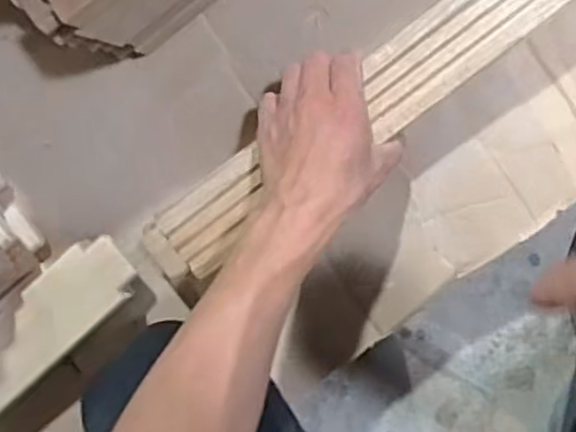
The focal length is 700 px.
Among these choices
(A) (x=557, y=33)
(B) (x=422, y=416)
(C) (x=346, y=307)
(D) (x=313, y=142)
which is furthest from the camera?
(B) (x=422, y=416)

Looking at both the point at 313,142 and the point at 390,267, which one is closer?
the point at 313,142

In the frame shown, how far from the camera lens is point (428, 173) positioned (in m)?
0.533

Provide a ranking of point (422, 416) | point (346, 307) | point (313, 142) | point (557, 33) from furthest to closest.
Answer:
point (422, 416) → point (346, 307) → point (557, 33) → point (313, 142)

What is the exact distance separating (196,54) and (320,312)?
0.742 feet

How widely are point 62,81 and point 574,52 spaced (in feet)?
1.290

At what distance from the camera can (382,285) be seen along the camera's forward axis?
0.552m

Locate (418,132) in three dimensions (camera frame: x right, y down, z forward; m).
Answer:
(0.100, -0.063, 0.527)

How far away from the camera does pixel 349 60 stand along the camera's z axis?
471 mm

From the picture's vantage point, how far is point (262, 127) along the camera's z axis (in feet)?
1.569

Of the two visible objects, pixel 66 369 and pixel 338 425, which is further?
pixel 338 425

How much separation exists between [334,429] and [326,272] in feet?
0.644

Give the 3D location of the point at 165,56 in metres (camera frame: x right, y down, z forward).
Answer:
(-0.096, -0.126, 0.560)

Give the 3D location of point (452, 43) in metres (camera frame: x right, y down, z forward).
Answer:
(0.113, -0.117, 0.470)

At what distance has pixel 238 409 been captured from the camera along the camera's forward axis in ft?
1.233

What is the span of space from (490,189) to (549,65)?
0.335 ft

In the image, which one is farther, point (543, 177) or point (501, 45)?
point (543, 177)

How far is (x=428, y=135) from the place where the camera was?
0.526 m

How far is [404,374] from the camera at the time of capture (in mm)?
655

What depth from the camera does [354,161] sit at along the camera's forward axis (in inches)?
17.56

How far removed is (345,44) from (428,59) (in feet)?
0.279

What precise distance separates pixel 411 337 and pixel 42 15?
416 mm

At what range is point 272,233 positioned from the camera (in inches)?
16.63
